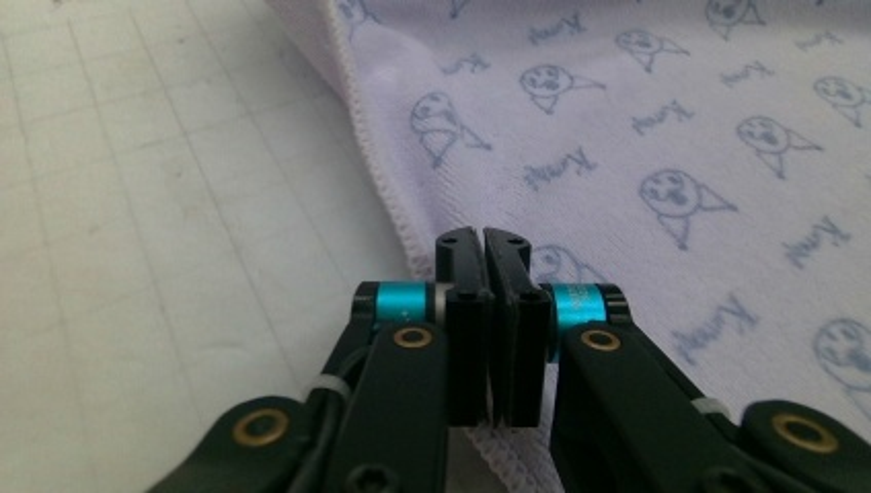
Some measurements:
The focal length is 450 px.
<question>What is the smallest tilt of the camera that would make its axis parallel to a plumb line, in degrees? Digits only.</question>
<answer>34</answer>
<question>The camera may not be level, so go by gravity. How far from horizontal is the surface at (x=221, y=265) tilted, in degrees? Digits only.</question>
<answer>0</answer>
